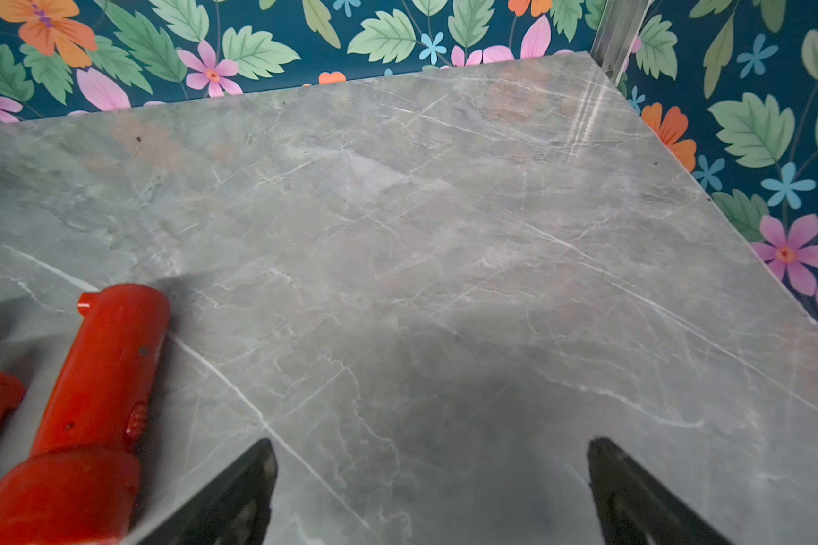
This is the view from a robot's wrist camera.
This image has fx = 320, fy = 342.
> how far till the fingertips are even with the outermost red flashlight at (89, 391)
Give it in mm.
Approximately 50 mm
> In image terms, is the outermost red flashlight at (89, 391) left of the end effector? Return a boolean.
True
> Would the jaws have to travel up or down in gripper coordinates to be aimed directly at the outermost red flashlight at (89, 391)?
Down
